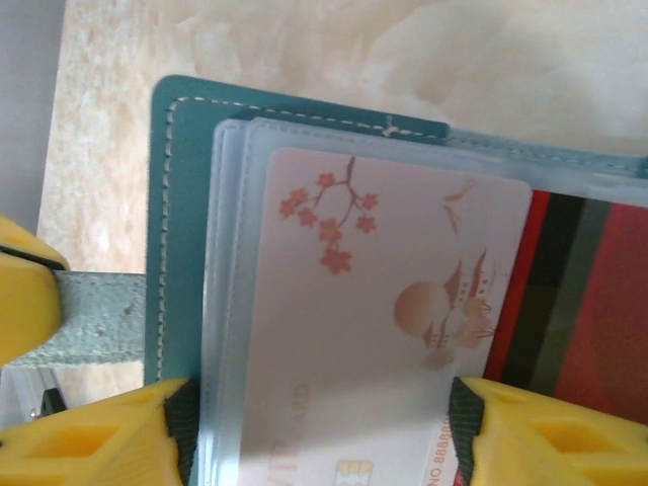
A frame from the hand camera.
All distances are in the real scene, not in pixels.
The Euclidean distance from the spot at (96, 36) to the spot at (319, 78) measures 0.239 m.
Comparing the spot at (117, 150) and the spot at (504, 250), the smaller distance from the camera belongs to the spot at (504, 250).
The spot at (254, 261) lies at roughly 0.075 m from the camera.
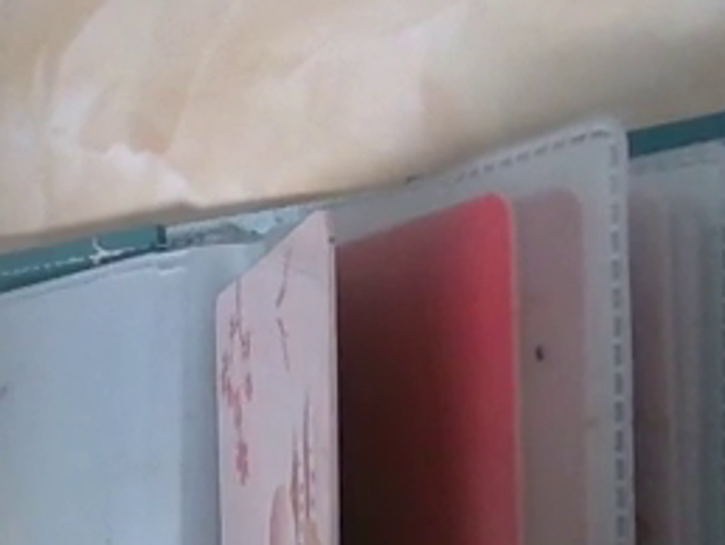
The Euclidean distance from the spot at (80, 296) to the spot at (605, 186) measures 0.088 m.
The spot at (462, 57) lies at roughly 0.130 m from the camera.
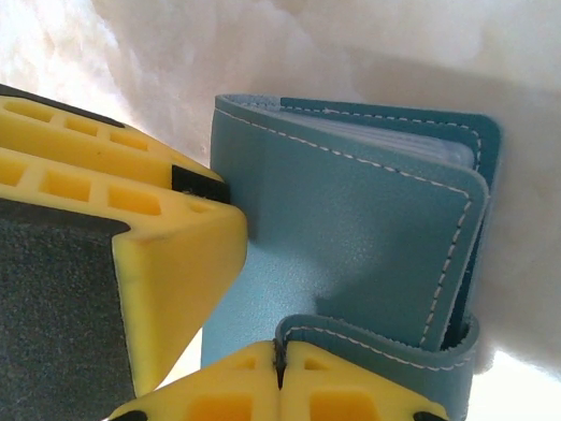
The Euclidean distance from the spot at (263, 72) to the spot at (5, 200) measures 0.079 m.
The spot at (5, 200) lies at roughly 0.062 m from the camera.
